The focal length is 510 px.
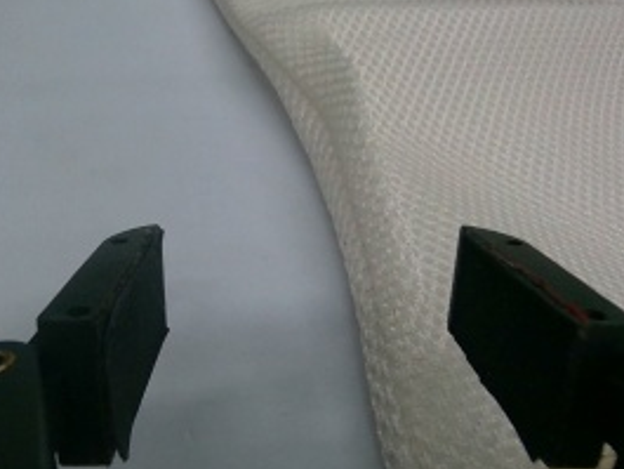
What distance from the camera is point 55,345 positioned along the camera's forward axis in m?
0.064

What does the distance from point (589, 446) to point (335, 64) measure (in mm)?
138

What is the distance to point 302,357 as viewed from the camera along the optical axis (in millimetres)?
130

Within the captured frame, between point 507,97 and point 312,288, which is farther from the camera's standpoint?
point 507,97

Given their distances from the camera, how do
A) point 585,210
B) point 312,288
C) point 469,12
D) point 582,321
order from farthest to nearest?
point 469,12, point 585,210, point 312,288, point 582,321

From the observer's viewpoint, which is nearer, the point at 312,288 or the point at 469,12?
the point at 312,288

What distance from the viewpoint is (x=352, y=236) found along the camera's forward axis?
15.6 centimetres

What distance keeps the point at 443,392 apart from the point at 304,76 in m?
0.116

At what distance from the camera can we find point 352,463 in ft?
0.380

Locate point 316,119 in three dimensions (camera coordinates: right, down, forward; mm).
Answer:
(1, -40, 179)

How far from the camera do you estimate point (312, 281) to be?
145mm

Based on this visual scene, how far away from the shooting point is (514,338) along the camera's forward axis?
8.5 cm

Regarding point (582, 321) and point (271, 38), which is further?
point (271, 38)

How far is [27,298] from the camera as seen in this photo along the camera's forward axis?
126 mm

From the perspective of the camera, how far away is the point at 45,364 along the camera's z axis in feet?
0.211

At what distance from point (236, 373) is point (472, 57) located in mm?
165

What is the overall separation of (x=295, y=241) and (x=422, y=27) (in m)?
0.115

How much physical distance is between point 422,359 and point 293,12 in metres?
0.139

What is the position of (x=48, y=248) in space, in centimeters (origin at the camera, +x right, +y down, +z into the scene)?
(-7.4, 0.4, 13.6)

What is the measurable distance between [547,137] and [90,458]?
0.640 feet

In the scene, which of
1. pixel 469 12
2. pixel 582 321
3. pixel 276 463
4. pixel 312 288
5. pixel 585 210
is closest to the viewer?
pixel 582 321

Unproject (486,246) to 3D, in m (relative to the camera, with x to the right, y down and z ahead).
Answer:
(0.031, 0.002, 0.094)

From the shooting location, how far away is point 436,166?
0.602ft
